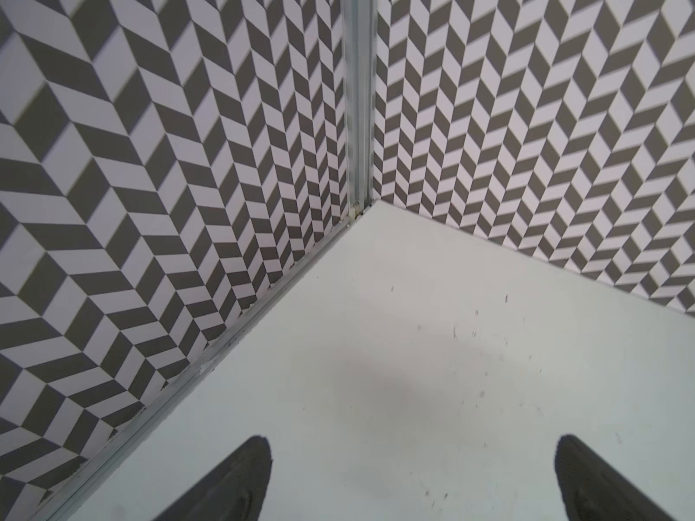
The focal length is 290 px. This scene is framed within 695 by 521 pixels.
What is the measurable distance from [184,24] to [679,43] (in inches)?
17.59

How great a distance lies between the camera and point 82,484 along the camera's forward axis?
257 millimetres

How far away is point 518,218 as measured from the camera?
1.411ft

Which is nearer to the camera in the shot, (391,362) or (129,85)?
(129,85)

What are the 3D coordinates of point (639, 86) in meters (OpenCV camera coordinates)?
(0.322, -0.184, 0.282)

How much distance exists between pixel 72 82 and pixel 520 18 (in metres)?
0.40

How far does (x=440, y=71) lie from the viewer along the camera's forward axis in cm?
39.4

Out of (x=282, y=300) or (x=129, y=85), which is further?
(x=282, y=300)

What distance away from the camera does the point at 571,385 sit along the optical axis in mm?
269

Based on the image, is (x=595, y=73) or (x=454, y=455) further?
(x=595, y=73)

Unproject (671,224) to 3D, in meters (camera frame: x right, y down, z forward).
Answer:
(0.431, -0.049, 0.320)

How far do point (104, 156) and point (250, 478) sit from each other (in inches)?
9.28

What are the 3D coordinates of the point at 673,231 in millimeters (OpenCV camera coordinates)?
(438, -40, 321)

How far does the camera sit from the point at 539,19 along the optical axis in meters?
0.31

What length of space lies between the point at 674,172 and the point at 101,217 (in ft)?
1.89

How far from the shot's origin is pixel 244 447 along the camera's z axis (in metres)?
0.09

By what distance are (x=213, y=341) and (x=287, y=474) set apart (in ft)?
0.60

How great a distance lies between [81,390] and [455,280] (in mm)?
389

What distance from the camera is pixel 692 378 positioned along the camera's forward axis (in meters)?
0.27

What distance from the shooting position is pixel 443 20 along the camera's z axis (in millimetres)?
364

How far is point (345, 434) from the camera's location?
251mm
